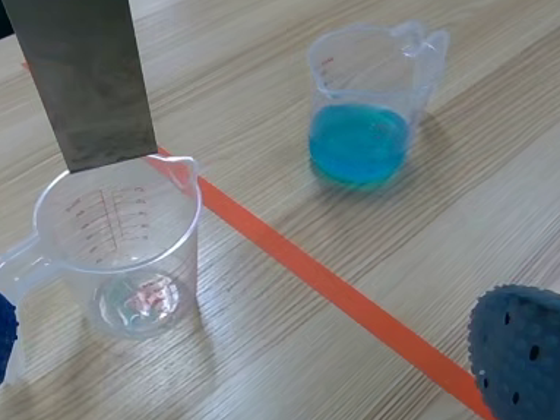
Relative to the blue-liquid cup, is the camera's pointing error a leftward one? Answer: yes
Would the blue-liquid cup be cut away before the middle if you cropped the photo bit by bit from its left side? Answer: no
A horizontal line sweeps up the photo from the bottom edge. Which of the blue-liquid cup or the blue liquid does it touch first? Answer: the blue liquid
